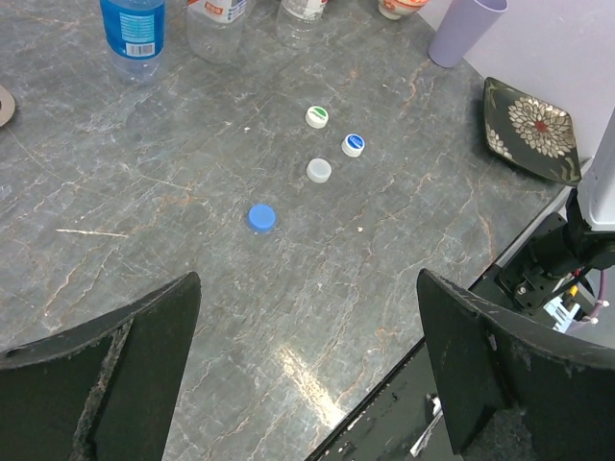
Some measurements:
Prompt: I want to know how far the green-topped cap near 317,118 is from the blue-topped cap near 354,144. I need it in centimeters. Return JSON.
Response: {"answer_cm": 6.5}

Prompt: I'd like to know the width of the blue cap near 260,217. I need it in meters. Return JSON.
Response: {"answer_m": 0.034}

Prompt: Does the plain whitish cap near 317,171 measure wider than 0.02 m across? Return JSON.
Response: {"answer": true}

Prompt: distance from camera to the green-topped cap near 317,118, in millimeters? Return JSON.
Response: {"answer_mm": 541}

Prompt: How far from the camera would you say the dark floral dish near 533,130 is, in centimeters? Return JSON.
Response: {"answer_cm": 68.8}

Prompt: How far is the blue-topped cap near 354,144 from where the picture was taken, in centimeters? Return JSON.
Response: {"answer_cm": 53.4}

